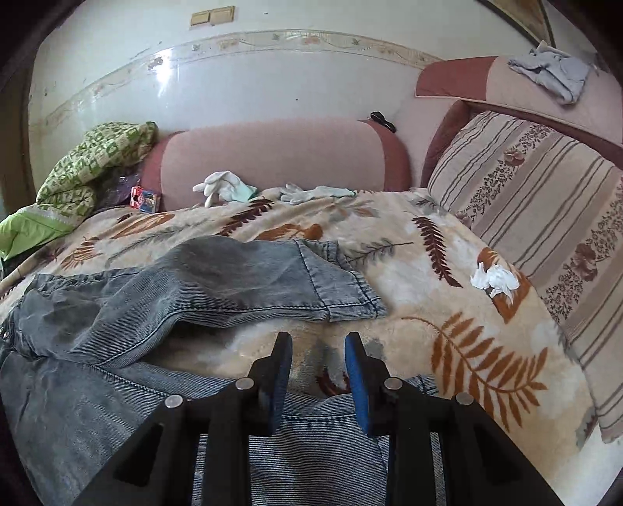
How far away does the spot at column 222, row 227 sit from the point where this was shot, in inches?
The depth is 16.4 in.
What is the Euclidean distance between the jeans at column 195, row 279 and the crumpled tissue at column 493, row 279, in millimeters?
It comes to 358 mm.
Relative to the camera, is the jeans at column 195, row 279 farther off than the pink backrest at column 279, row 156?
no
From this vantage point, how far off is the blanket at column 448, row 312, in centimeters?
Its depth is about 24.8 cm.
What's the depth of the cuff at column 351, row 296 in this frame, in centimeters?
Looks like 25.1 cm.
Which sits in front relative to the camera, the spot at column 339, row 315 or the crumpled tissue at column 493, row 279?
The closer one is the spot at column 339, row 315.
